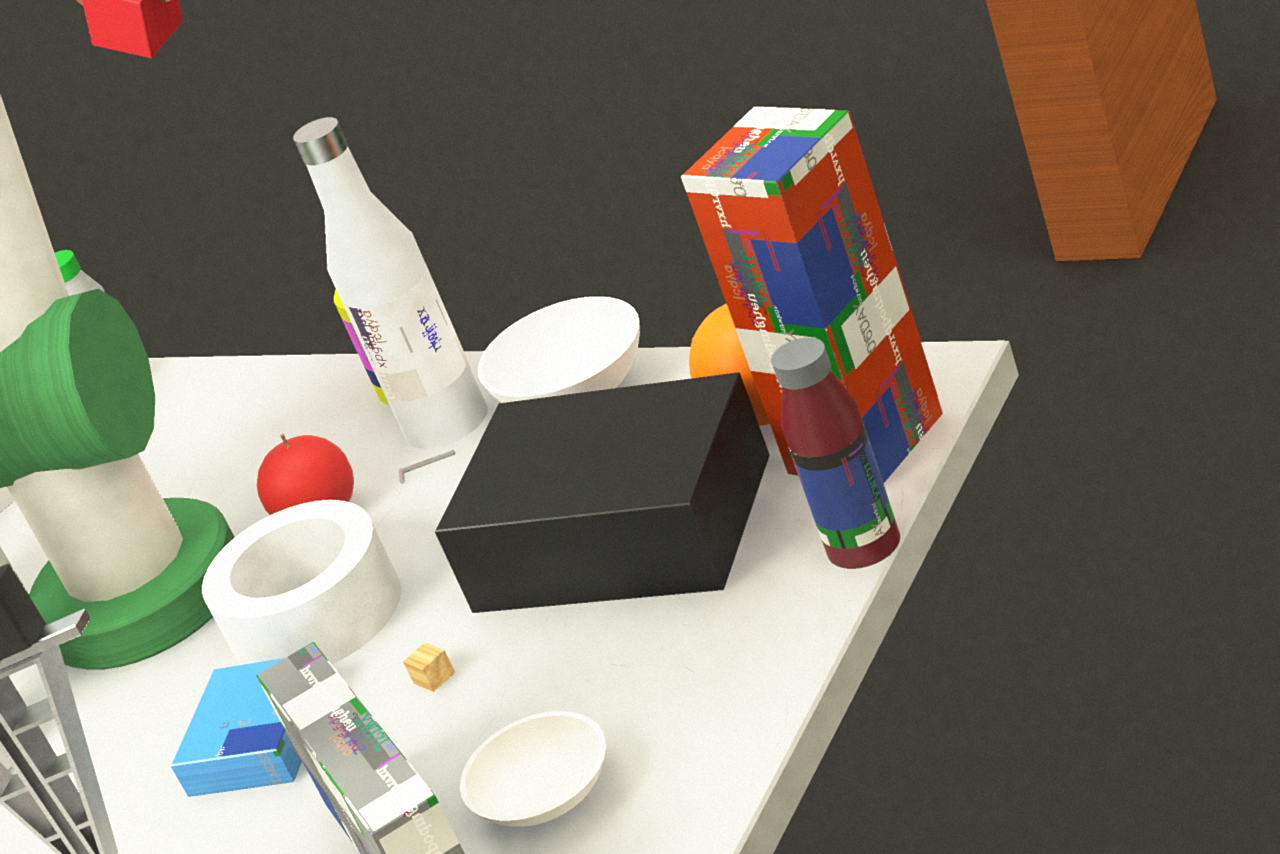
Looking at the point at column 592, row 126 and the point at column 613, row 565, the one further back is the point at column 592, row 126.
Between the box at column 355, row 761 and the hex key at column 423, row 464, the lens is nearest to the box.
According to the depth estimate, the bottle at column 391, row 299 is 1.5m from the camera.
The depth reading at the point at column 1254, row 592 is 2.2m.
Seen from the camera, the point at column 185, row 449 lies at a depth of 1.7m.
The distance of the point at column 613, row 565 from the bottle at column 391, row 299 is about 0.3m.
